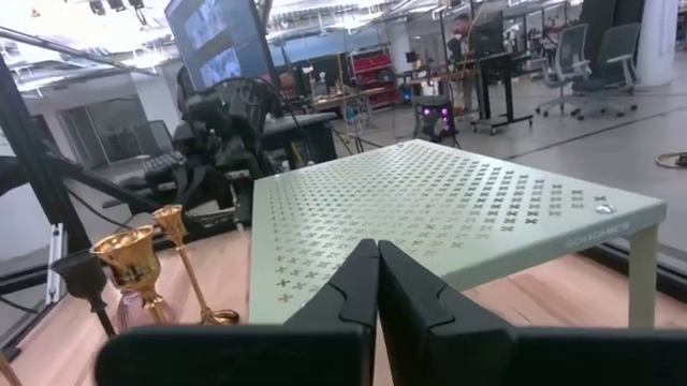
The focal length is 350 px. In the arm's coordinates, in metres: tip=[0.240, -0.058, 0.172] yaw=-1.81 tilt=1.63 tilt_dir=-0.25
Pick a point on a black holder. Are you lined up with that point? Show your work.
Black holder: at (77, 267)
Going straight down, the gripper lands at: (400, 367)
Gap right in the picture ≈ -0.212 m
Gap up in the picture ≈ 0.122 m
Picture right, in the arm's axes = (cos(yaw), sin(yaw)) = (cos(-1.81), sin(-1.81)) = (-0.237, -0.972)
Picture up, in the arm's axes = (-sin(yaw), cos(yaw)) = (0.972, -0.237)
Move = gap right * picture right + gap up * picture up = -0.212 * (-0.237, -0.972) + 0.122 * (0.972, -0.237) = (0.169, 0.177) m
Target = tip + move = (0.240, -0.058) + (0.169, 0.177) = (0.409, 0.119) m
Length of the move = sqrt(0.169^2 + 0.177^2) = 0.245 m
Lined up (within 0.02 m)? 0.245 >= 0.02, so no
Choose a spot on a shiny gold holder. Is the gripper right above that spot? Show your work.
Shiny gold holder: at (167, 214)
Going straight down, the gripper lands at: (400, 367)
Gap right in the picture ≈ -0.207 m
Gap up in the picture ≈ 0.242 m
Picture right, in the arm's axes = (cos(yaw), sin(yaw)) = (cos(-1.81), sin(-1.81)) = (-0.237, -0.972)
Picture up, in the arm's axes = (-sin(yaw), cos(yaw)) = (0.972, -0.237)
Move = gap right * picture right + gap up * picture up = -0.207 * (-0.237, -0.972) + 0.242 * (0.972, -0.237) = (0.284, 0.144) m
Target = tip + move = (0.240, -0.058) + (0.284, 0.144) = (0.524, 0.086) m
Length of the move = sqrt(0.284^2 + 0.144^2) = 0.318 m
Lined up (within 0.02 m)? 0.318 >= 0.02, so no
